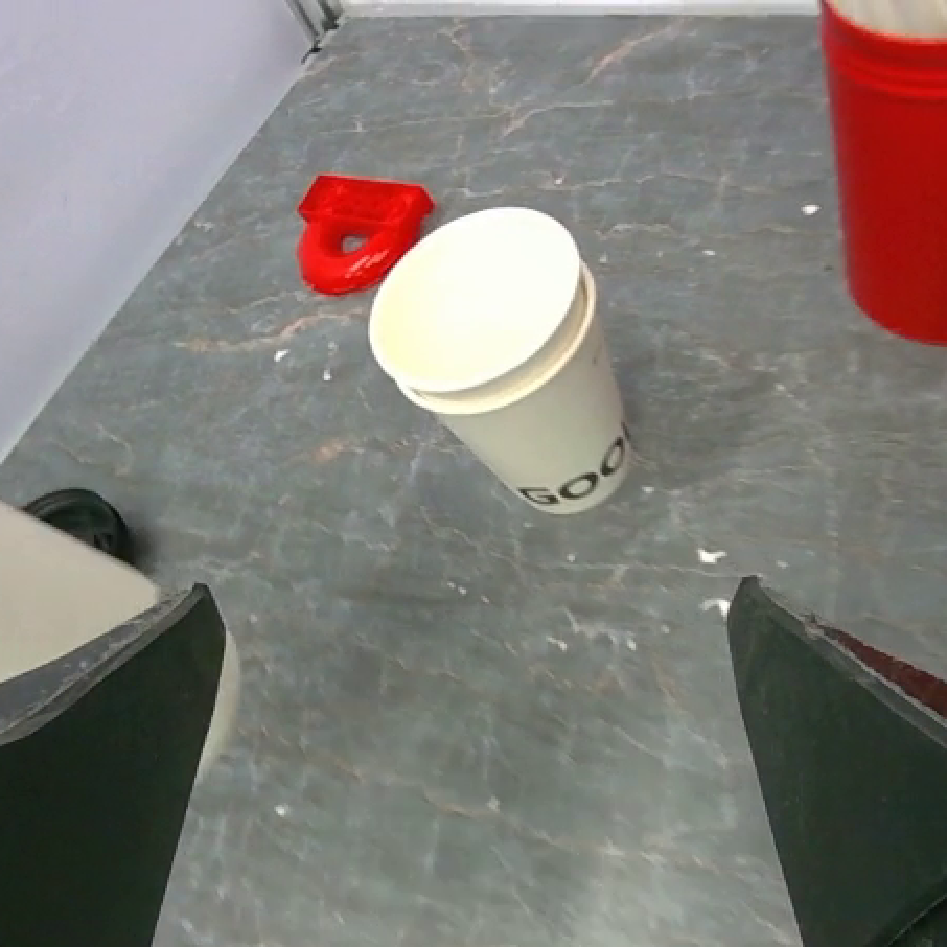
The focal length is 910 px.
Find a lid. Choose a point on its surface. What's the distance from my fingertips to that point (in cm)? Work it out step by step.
Where the fingertips would meet: pixel (472, 606), depth ≈ 15.0 cm
Lid: pixel (477, 293), depth ≈ 35.0 cm
Ahead = object depth − fingertip depth = 35.0 − 15.0 = 20.0 cm
Right of the fingertips ≈ 0.0 cm
Down from the fingertips ≈ -9.8 cm
Distance = √(ahead² + right² + down²) = √(20.0² + 0.0² + (-9.8)²) = 22.3 cm
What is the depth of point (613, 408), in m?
0.40
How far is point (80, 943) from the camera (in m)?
0.10
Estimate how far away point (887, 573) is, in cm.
36.5
